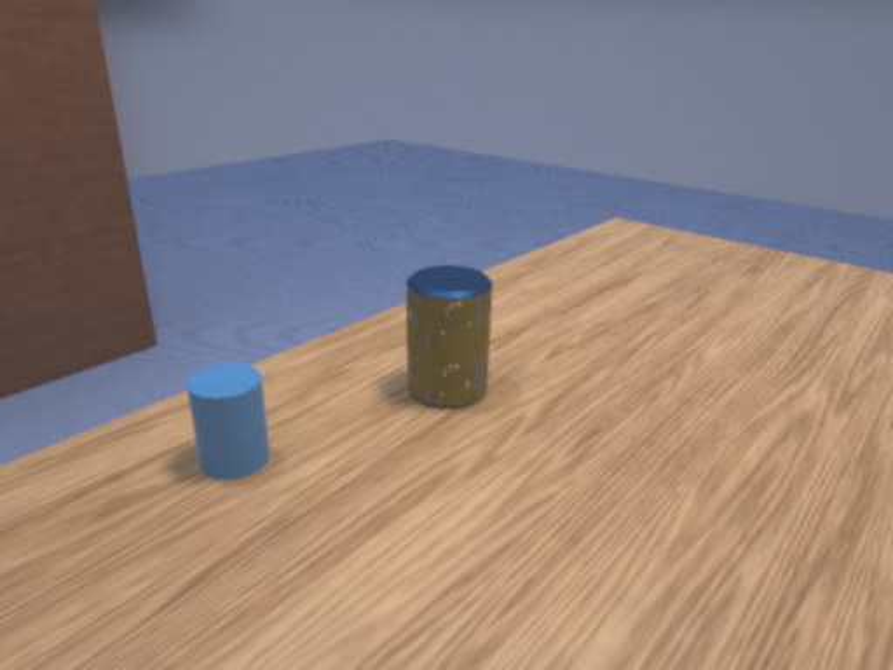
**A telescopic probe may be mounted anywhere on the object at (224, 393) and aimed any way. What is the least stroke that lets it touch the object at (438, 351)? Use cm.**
~14 cm

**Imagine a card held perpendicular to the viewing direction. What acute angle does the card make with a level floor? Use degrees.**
~65 deg

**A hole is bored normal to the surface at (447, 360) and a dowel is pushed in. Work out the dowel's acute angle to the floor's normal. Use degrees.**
~90 deg

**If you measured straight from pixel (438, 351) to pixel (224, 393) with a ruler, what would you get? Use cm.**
~18 cm

